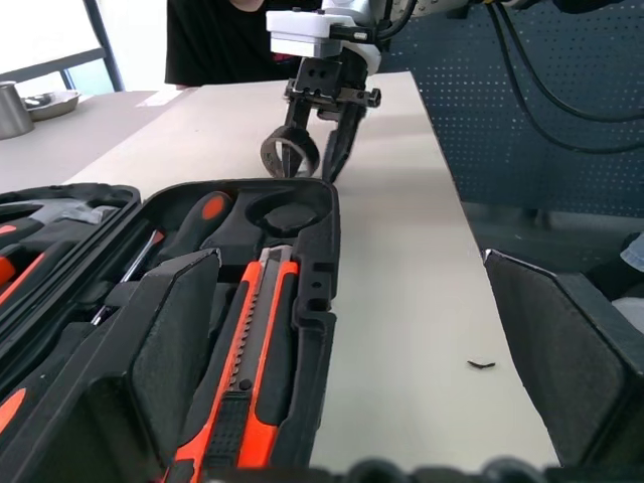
Query: Would you say the knife @ (253, 373) or the dark tape roll @ (310, 153) is farther from the camera?
Result: The farther one is the dark tape roll.
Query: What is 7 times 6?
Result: 42
Query: So how far away from us is point (121, 437) in this picture? [centimetres]
Result: Point (121, 437) sits about 6.0 cm away.
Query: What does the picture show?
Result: A robot gripper is over a table with an open black tool case holding orange and black tools, while another robot arm holds a dark ring-shaped roll behind it.
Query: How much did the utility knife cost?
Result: Can't tell from the photo.
Query: How far from the camera would you say point (524, 283) is? [centimetres]
Result: Somewhere near 8.3 cm.
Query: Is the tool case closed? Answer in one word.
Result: No
Query: From the camera's point of view, which is nearer: point (43, 356) or point (20, 192)?
Result: That would be point (43, 356).
